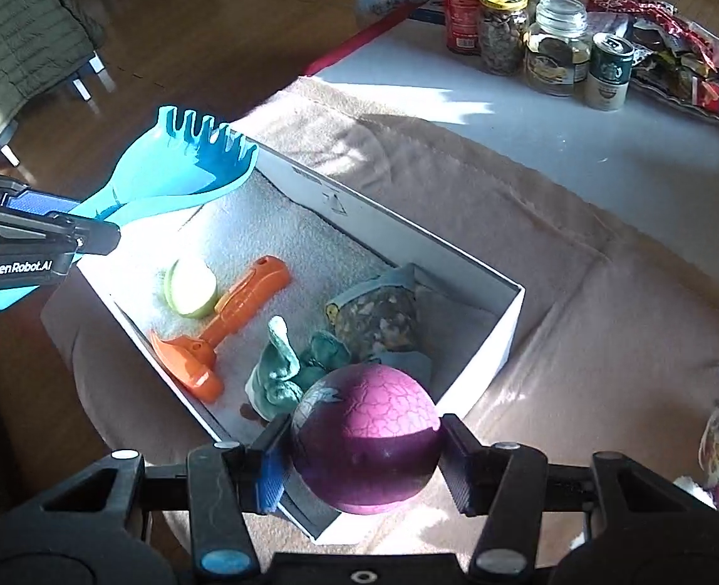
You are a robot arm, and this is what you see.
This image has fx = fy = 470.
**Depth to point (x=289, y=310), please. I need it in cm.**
It's roughly 35.0 centimetres from the lens.

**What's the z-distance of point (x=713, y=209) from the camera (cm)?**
Its depth is about 36.7 centimetres.

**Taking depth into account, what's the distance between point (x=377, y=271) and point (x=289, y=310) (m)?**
0.072 metres

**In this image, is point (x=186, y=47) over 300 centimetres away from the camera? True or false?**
False.

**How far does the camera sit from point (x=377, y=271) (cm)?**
34.9 centimetres, roughly.

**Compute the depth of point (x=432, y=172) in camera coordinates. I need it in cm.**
Roughly 44.0 centimetres.

